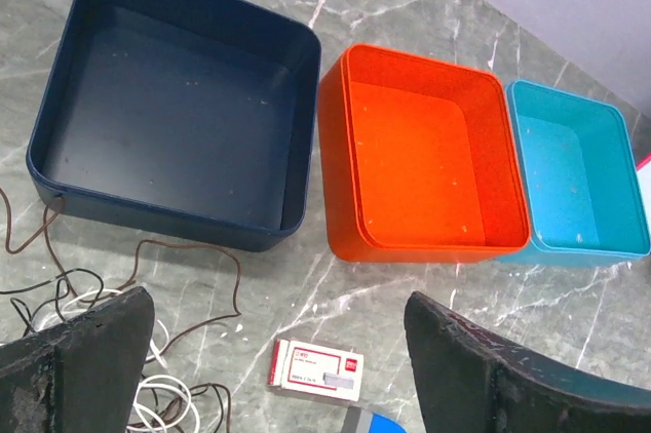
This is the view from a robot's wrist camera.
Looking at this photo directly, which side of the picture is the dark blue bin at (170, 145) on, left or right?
left

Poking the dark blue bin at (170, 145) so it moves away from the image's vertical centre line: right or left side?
right

